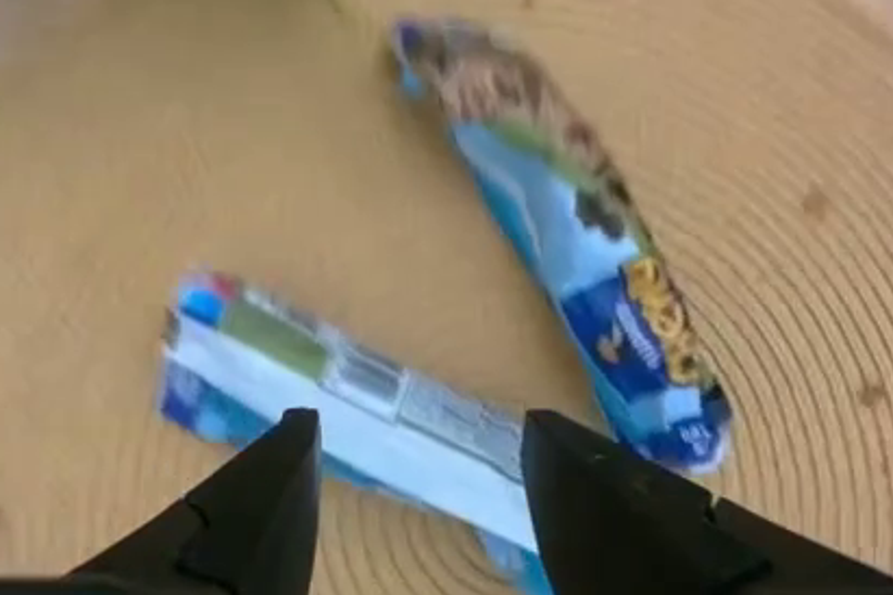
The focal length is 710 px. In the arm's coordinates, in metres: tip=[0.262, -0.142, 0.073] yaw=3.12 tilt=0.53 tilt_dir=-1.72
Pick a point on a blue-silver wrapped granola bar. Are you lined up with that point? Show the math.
Blue-silver wrapped granola bar: pixel (374, 420)
Where the gripper would land: (383, 436)
Gap right in the picture ≈ -0.002 m
Gap up in the picture ≈ 0.004 m
Picture right, in the arm's axes = (cos(yaw), sin(yaw)) = (cos(3.12), sin(3.12)) = (-1.000, 0.022)
Picture up, in the arm's axes = (-sin(yaw), cos(yaw)) = (-0.022, -1.000)
Move = gap right × picture right + gap up × picture up = -0.002 × (-1.000, 0.022) + 0.004 × (-0.022, -1.000) = (0.002, -0.004) m
New position = tip + move = (0.262, -0.142) + (0.002, -0.004) = (0.264, -0.146) m
Distance to move = √(0.002² + (-0.004)²) = 0.004 m
Lined up (within 0.02 m)? 0.004 < 0.02, so yes
